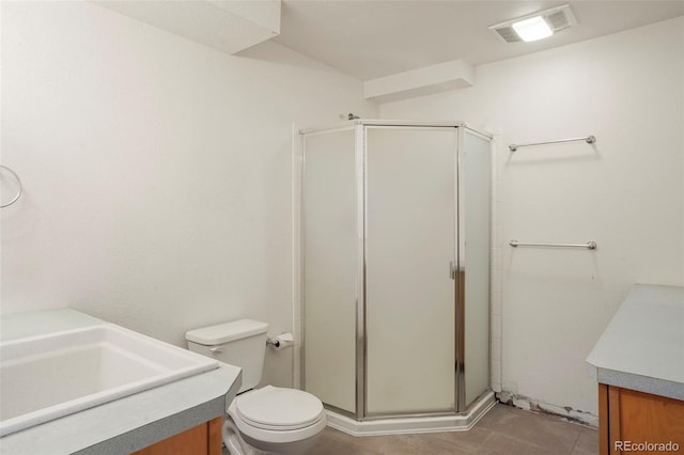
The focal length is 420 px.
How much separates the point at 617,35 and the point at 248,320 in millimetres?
2727

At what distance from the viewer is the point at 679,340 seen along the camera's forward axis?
130cm

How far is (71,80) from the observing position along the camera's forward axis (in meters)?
1.77

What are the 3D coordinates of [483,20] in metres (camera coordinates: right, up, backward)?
(0.79, 1.15, -2.36)

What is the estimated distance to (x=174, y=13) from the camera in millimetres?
1912

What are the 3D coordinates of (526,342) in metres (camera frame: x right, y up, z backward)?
(1.23, -0.77, -2.83)

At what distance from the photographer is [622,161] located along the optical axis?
2498 mm

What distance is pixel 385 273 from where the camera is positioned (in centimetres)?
258

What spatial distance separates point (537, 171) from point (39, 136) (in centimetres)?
272

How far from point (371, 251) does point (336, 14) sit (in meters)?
1.34

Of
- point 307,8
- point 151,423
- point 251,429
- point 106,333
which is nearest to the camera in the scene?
point 151,423

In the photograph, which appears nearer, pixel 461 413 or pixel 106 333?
pixel 106 333

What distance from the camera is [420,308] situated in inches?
102

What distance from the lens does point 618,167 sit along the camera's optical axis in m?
2.51

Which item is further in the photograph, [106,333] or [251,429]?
[251,429]

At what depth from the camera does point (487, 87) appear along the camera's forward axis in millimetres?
3004

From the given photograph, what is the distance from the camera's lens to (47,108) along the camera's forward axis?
5.60ft

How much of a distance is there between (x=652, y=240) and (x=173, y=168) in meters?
2.65

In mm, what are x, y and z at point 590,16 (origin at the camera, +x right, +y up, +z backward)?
(1352, 1148, -2303)

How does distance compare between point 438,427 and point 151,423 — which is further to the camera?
point 438,427

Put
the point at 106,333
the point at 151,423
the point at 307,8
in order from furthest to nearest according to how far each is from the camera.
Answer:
the point at 307,8, the point at 106,333, the point at 151,423

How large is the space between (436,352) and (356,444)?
0.71 m

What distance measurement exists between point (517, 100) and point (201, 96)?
2049mm
